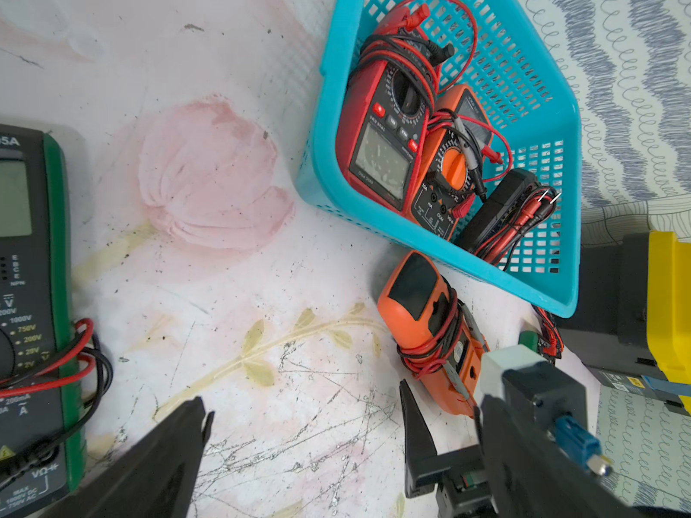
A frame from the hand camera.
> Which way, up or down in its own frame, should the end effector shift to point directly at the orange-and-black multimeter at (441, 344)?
down
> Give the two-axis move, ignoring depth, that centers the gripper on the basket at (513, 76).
0.201 m to the right; 0.106 m up
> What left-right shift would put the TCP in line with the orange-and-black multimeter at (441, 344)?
0.092 m to the right
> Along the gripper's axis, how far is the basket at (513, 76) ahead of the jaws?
0.330 m
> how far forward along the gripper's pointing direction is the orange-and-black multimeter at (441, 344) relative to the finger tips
0.145 m
